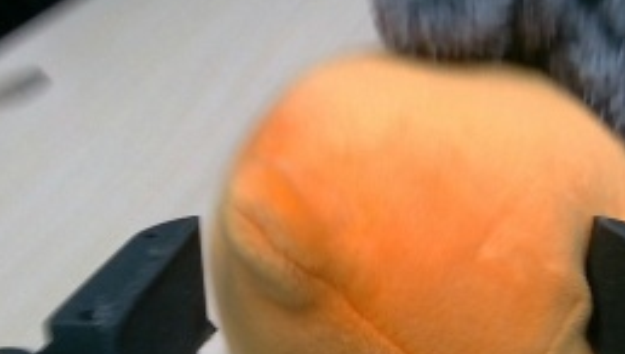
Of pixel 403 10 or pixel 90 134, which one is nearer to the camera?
pixel 403 10

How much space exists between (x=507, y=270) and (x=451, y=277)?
0.011 metres

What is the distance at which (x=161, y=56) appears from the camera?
40.7 cm

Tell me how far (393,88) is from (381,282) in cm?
4.3

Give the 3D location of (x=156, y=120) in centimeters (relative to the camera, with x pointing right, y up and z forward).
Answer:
(-9.7, 3.5, 33.7)

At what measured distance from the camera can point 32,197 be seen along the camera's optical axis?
30.4cm

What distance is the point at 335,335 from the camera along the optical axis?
0.312 feet

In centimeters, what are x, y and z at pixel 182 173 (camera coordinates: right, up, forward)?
(-6.9, 0.2, 28.9)

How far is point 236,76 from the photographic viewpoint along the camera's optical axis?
1.173ft

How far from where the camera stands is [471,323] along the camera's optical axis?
9.3cm

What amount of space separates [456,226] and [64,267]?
21.5 centimetres

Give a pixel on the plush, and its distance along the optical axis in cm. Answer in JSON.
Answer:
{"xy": [439, 287], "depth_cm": 9.4}

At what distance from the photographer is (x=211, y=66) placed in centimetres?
37.6

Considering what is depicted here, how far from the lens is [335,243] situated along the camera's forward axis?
0.311 ft

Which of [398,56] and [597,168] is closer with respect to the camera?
[597,168]

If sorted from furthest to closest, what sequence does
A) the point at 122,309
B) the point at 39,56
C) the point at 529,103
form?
the point at 39,56
the point at 529,103
the point at 122,309

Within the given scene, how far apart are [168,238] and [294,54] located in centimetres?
28.9

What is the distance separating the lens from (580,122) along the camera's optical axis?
0.383 ft
